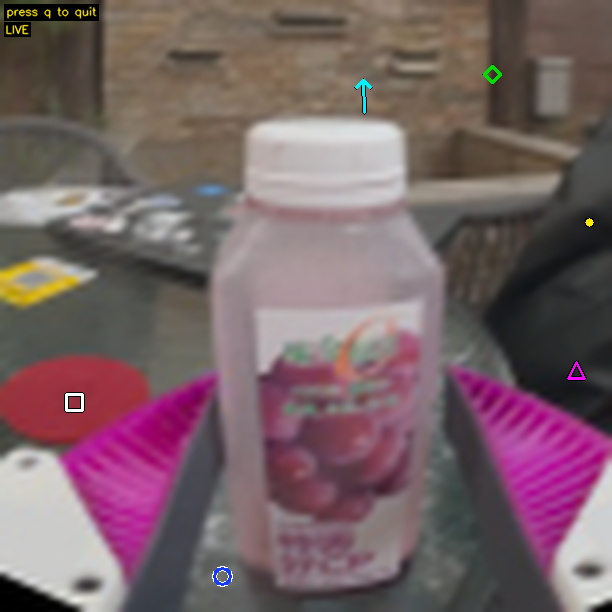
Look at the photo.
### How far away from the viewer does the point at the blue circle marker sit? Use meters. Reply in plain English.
0.19 meters from the camera.

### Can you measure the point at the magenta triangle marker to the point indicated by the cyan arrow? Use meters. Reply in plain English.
Best guess: 3.09 meters.

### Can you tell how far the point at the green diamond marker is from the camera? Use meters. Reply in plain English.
3.30 meters or so.

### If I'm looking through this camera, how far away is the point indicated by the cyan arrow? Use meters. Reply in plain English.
Somewhere near 3.17 meters.

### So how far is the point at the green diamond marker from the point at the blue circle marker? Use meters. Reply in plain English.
Just about 3.71 meters.

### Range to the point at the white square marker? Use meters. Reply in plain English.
It's 0.30 meters away.

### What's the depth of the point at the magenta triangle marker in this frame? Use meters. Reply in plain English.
It's roughly 0.42 meters from the lens.

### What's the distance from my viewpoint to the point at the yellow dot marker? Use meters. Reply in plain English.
0.48 meters.

